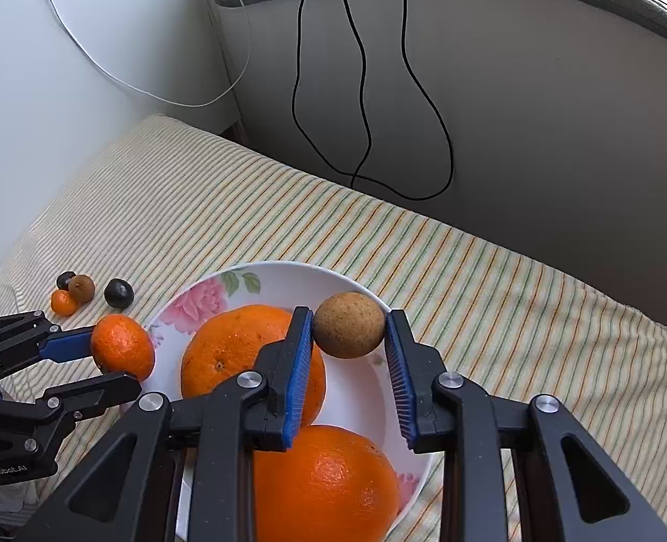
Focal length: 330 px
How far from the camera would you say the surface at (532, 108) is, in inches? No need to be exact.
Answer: approx. 10 inches
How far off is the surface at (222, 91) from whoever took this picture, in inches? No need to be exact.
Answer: approx. 20 inches
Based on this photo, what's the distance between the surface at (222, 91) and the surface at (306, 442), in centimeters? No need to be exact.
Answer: approx. 60 centimeters
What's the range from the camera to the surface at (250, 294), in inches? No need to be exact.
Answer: approx. 8 inches
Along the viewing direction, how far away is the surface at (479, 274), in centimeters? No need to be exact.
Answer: approx. 21 centimeters
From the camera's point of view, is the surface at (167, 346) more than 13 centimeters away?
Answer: yep
